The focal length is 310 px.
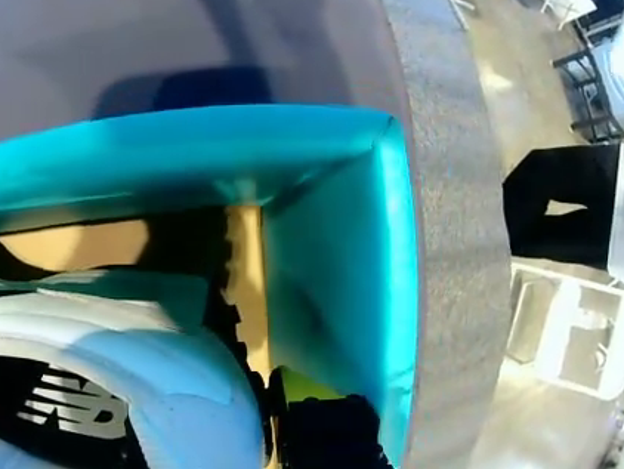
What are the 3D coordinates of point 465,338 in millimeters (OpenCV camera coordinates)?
(147, 92, 257)

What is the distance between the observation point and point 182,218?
6.88 inches

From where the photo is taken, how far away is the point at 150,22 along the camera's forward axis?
0.17 m

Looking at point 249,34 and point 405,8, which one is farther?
point 405,8

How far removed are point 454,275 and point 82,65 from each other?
0.34 metres

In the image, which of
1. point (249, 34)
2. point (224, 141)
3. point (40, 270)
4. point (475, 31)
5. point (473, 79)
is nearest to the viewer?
point (224, 141)

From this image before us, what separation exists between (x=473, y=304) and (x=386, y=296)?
0.24 m

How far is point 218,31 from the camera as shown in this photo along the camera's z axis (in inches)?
7.33

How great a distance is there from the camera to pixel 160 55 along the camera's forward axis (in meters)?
0.17

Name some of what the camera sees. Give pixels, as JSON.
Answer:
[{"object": "shoe", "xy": [153, 398]}]

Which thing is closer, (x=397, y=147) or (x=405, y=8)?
(x=397, y=147)

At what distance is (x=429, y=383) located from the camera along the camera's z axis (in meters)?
0.24

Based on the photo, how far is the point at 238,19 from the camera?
19.1cm

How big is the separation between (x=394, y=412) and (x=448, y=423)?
266 mm

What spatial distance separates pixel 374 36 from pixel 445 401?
0.34 metres

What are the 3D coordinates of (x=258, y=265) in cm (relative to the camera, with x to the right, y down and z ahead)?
(-3.3, 1.9, 19.0)

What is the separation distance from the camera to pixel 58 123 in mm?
149

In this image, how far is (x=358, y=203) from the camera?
7.8 cm
